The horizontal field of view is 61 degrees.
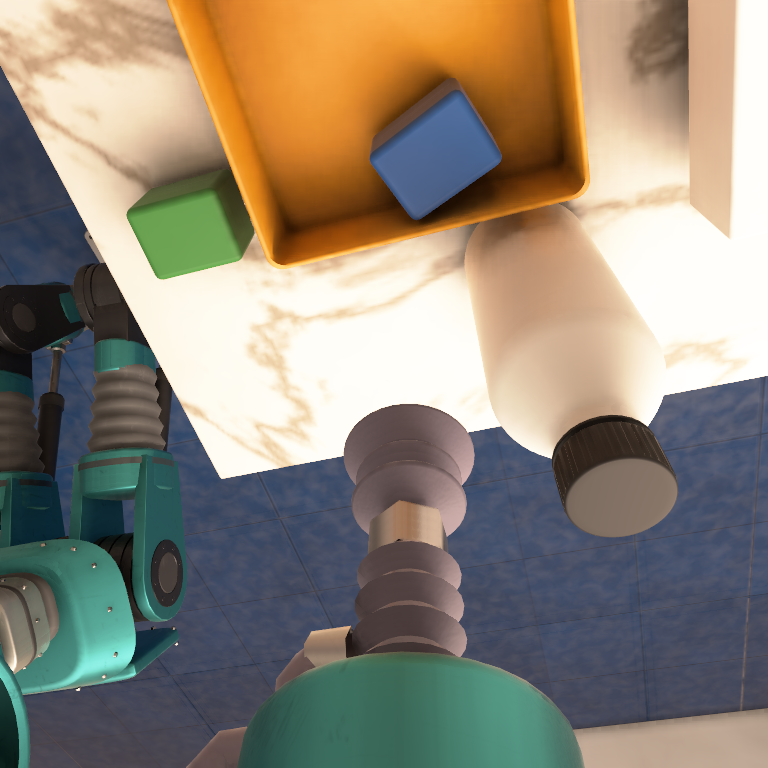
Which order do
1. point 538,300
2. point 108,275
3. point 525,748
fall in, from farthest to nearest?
point 108,275 > point 538,300 > point 525,748

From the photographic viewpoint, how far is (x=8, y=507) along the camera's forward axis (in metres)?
0.807

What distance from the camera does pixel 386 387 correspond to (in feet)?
1.400

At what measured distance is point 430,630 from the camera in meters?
0.086

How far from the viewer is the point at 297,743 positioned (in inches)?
2.48

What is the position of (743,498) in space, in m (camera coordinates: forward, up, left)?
(1.635, -0.289, -0.906)

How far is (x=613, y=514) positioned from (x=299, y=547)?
64.85 inches

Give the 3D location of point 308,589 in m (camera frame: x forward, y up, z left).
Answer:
(1.874, -0.594, 0.218)

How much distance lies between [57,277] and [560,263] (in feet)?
4.324

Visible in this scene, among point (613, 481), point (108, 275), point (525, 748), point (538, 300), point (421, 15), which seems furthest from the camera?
point (108, 275)

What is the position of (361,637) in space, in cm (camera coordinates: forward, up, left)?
(8.9, -3.5, 0.3)

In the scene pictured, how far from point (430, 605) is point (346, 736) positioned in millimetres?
30

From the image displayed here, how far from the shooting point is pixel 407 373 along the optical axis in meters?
0.420

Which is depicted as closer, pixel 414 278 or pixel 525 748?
pixel 525 748

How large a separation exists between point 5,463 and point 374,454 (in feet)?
2.868

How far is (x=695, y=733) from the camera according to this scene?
2139 mm

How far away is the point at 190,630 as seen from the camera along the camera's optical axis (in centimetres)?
199.6

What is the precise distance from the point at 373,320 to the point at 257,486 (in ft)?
4.365

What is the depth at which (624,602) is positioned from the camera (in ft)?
6.134

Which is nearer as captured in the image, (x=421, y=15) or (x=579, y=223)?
(x=421, y=15)

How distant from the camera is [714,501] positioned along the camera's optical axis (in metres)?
1.644

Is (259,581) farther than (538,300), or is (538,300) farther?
(259,581)
